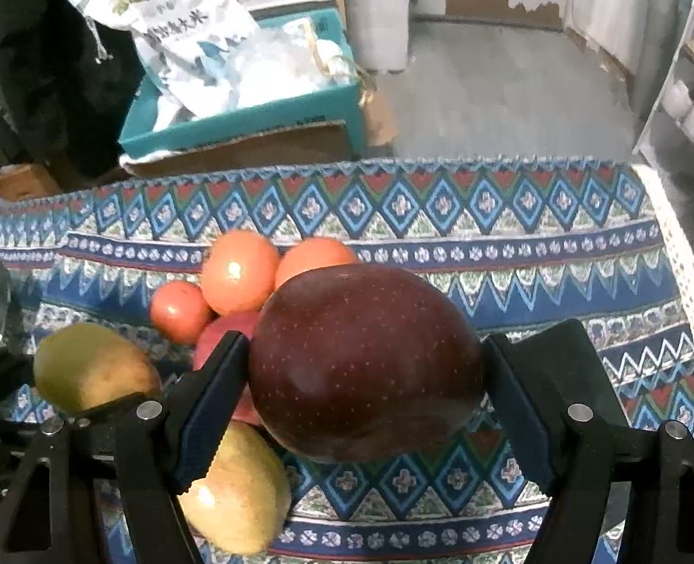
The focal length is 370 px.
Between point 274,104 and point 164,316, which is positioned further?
point 274,104

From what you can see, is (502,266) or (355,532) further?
(502,266)

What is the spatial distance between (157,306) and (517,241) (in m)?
0.281

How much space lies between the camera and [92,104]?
536 millimetres

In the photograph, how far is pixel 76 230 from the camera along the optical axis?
29.7 cm

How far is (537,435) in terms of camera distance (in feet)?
0.225

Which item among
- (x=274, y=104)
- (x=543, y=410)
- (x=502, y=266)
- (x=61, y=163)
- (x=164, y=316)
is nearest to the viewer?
(x=543, y=410)

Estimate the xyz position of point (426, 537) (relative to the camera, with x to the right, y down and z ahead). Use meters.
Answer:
(0.047, 0.163, 0.187)

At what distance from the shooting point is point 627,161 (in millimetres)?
781

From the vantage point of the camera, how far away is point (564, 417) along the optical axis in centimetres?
6.9

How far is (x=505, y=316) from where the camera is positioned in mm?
253

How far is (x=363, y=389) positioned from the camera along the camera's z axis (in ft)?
0.279

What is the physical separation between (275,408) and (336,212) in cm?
21.7

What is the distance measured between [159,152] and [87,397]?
40.1 cm

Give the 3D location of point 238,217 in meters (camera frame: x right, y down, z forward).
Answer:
(-0.094, -0.054, 0.304)

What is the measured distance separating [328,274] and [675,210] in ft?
3.310

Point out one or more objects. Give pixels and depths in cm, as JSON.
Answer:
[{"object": "dark red apple", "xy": [365, 363], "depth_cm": 8.5}]

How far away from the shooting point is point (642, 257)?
237mm
